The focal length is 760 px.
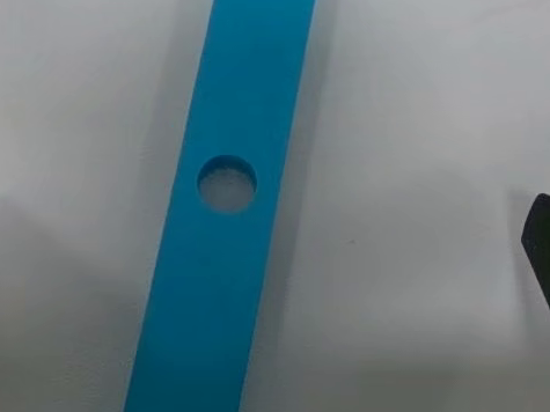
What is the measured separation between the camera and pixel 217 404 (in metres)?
0.120

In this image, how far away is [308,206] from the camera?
14.2cm

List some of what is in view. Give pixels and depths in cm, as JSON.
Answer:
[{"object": "separate three-hole blue strip", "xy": [185, 353], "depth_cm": 12.3}]

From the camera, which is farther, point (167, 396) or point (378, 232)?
point (378, 232)

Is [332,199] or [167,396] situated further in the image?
[332,199]

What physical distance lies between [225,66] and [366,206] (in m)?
0.037

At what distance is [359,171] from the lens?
0.146 m

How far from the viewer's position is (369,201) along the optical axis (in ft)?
0.472

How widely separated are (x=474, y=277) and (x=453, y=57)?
0.044 m

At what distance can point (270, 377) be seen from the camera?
0.433ft

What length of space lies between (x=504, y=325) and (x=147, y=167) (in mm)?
71

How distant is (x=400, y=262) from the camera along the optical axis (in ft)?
0.463

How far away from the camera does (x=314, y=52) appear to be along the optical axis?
0.153m

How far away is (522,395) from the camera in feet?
0.448

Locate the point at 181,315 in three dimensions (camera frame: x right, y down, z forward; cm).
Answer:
(-1.6, 1.8, 12.5)

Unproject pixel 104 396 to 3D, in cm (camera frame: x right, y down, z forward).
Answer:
(-3.0, 3.3, 12.7)

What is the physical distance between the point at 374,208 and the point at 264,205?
0.023 meters
